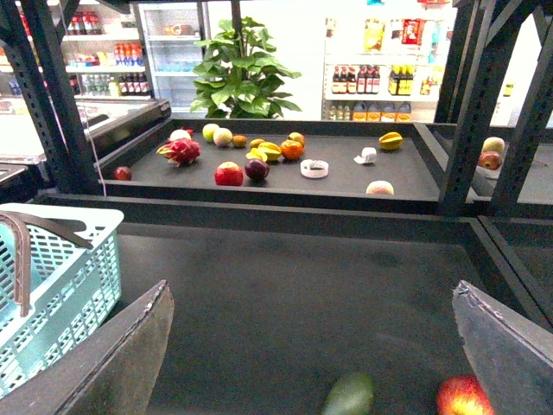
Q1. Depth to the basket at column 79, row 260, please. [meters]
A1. ~0.524 m

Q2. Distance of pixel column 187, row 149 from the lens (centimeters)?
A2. ~125.7 cm

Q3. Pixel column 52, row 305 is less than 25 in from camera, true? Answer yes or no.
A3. yes

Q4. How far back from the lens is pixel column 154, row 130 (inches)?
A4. ~57.5 in

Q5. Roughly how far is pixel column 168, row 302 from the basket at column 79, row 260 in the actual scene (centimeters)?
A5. ~51.1 cm

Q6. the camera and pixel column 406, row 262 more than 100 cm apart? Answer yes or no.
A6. no

